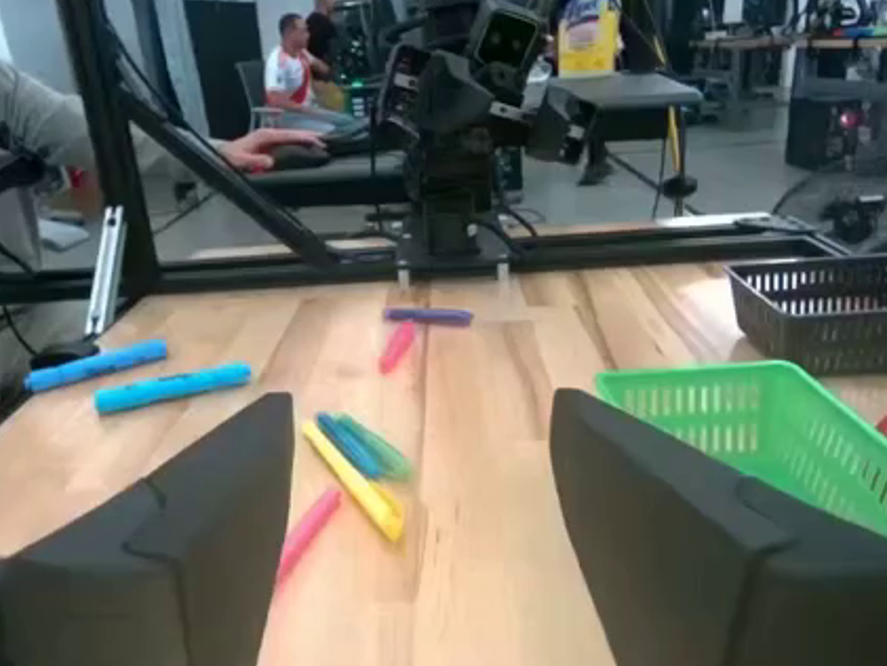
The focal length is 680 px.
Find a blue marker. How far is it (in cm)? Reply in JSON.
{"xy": [169, 388], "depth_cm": 53.8}
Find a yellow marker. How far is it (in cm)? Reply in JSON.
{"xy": [384, 511], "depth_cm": 37.2}
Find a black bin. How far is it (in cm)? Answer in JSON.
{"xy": [871, 315], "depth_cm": 45.1}
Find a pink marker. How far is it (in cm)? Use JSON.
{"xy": [310, 525], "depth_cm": 37.6}
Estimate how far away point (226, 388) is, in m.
0.553
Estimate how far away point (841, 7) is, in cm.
469.6
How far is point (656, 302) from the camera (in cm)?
63.0
